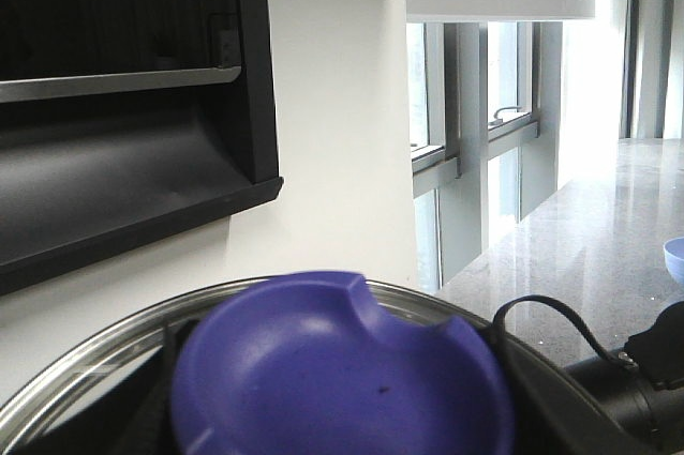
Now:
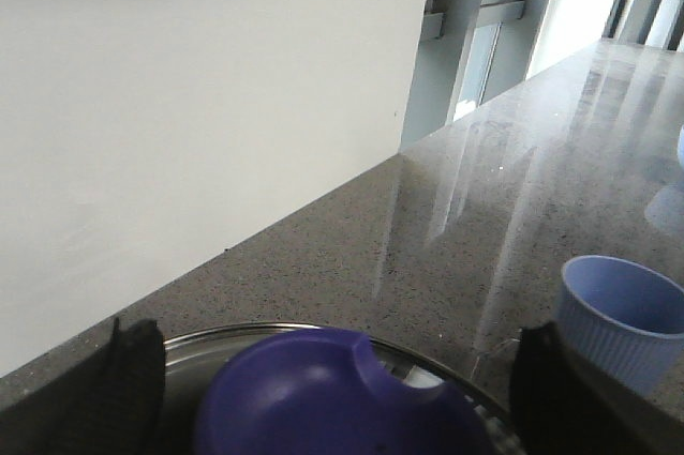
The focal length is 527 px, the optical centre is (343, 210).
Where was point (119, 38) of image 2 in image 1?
hidden
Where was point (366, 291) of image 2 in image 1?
hidden
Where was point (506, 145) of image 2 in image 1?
[514, 282]
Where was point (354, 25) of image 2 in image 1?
[353, 233]
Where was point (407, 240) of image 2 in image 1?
hidden
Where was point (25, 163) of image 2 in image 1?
hidden
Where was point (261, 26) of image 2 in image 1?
[281, 263]
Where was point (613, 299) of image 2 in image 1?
hidden
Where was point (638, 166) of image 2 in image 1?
[637, 282]
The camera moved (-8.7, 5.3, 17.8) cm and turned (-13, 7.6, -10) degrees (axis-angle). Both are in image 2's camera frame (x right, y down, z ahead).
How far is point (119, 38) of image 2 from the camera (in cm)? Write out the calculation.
Same point in image 1: hidden, so can't triangulate
Depth by eye ≈ 33.4 cm
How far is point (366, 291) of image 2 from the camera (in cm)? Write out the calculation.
Same point in image 1: hidden, so can't triangulate
Depth by eye ≈ 47.9 cm
